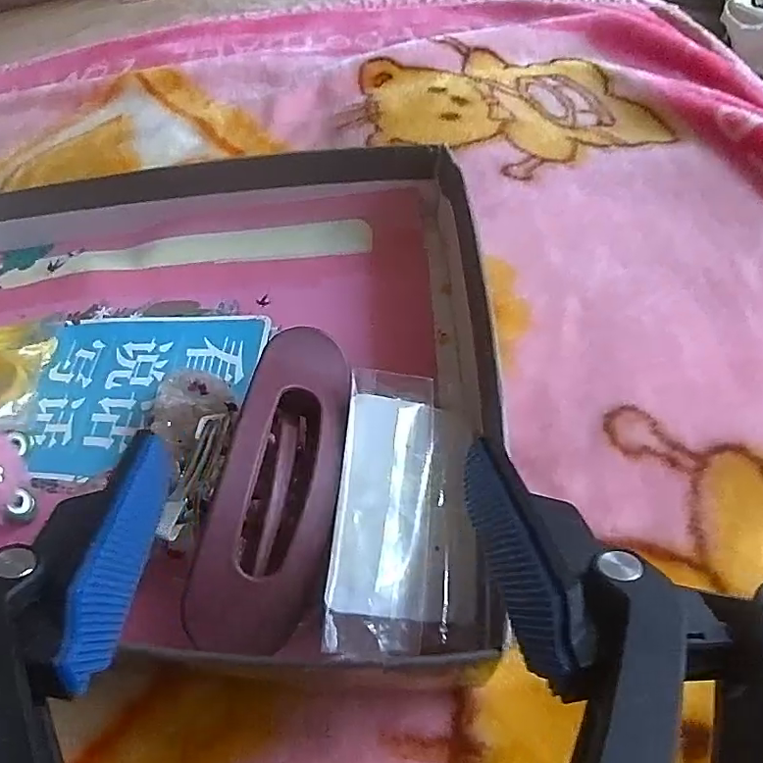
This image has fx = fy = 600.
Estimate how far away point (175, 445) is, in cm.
18.3
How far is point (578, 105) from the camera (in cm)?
37.3
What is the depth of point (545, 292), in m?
0.24
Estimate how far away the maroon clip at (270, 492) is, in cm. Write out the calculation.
Actual span ≈ 3.2 cm
Endpoints: (219, 480), (336, 508)
Apparent span = √((336 - 219)² + (508 - 480)²) = 120 px
Depth = focal length × actual span / apparent span = 600 × 3.2 / 120 = 16.0 cm
